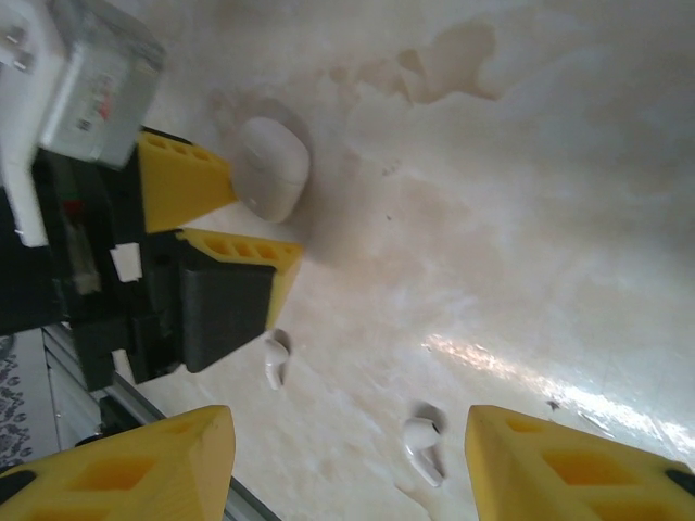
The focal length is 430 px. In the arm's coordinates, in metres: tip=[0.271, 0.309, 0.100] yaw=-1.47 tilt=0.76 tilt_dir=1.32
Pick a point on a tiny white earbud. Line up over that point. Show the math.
Tiny white earbud: at (276, 352)
Spot straight below the gripper: (508, 321)
Offset right in the image ~ -0.126 m
Offset up in the image ~ -0.046 m
Image right, in the arm's axes = (cos(yaw), sin(yaw)) = (cos(-1.47), sin(-1.47)) = (0.101, -0.995)
Image up, in the arm's axes = (-sin(yaw), cos(yaw)) = (0.995, 0.101)
Move = offset right * image right + offset up * image up = -0.126 * (0.101, -0.995) + (-0.046) * (0.995, 0.101) = (-0.058, 0.121) m
Goal = tip + move = (0.271, 0.309) + (-0.058, 0.121) = (0.213, 0.430) m
Distance to move = sqrt((-0.058)**2 + 0.121**2) = 0.134 m
Lined up before the move (within 0.02 m)? 0.134 >= 0.02, so no
